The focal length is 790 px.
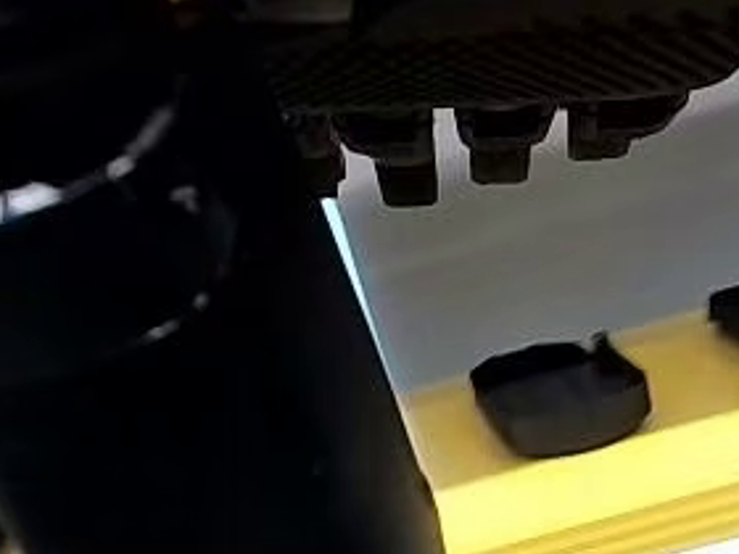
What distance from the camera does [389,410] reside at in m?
0.070

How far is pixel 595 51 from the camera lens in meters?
0.069

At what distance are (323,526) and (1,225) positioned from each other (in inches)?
1.28

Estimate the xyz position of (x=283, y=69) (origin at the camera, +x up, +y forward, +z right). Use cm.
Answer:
(1.8, 7.3, -0.7)

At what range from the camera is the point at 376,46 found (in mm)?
67

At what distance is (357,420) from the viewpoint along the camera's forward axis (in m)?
0.066

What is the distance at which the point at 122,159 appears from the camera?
2.11 inches

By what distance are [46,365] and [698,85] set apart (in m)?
0.061

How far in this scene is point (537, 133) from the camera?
0.114 meters

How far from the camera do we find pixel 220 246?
5.7 cm

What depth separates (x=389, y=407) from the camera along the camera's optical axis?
7.1 cm

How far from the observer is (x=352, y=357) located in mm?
66

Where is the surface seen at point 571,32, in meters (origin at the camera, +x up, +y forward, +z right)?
(0.019, 0.066, 0.016)

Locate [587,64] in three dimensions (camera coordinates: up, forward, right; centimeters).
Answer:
(1.8, 7.2, 1.9)
